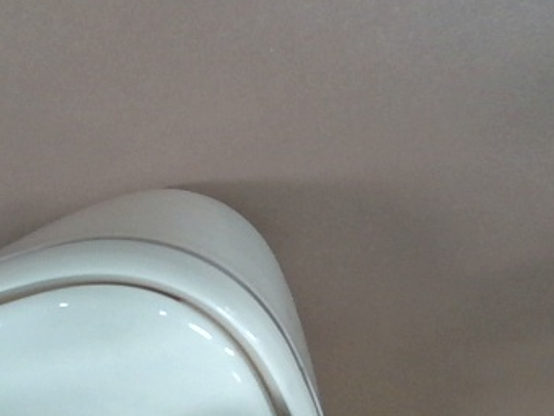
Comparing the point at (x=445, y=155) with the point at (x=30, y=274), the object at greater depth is the point at (x=445, y=155).
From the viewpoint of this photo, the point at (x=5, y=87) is 0.261 meters away.
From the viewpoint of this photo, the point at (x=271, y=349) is 0.147 meters away.
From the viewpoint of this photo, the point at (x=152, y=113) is 0.265 meters away.
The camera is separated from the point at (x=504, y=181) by 0.275 meters.
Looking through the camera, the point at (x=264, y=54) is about 0.262 meters away.
